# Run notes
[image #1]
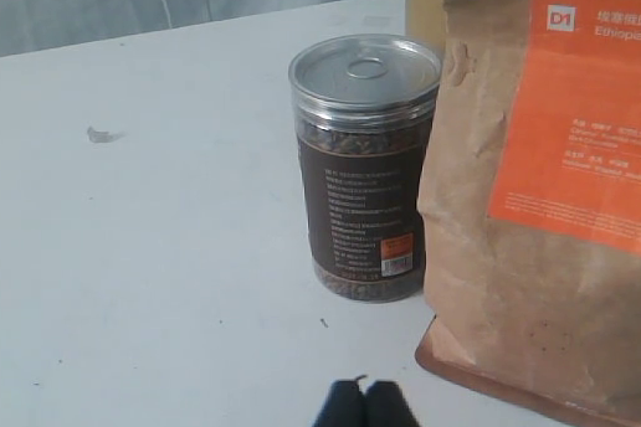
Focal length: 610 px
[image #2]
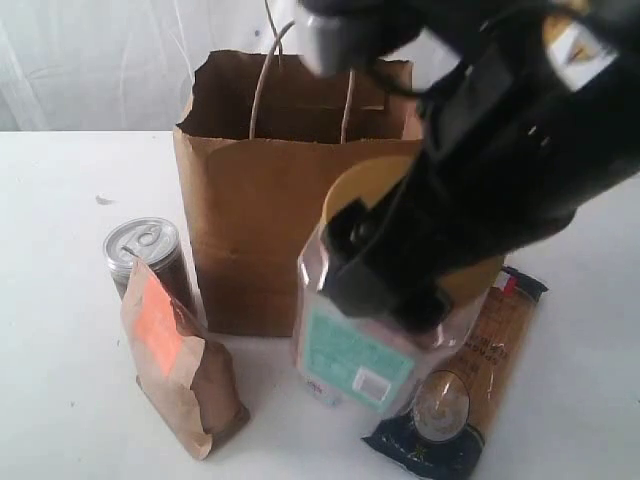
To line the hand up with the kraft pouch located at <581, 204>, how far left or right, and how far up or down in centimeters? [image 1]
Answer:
Depth aside, aligning with the kraft pouch located at <581, 204> needs a move of 7.7 centimeters right and 1.5 centimeters up.
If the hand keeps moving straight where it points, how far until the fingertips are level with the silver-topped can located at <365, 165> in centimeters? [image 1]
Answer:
The approach-axis offset between the TCP and the silver-topped can located at <365, 165> is 16.8 centimeters.
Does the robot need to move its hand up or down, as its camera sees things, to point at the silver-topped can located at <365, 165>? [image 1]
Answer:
To line up on the silver-topped can located at <365, 165>, the camera view shows the gripper should go up.
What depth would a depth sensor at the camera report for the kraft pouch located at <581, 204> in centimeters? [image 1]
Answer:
The kraft pouch located at <581, 204> has a depth from the camera of 21.6 centimeters.
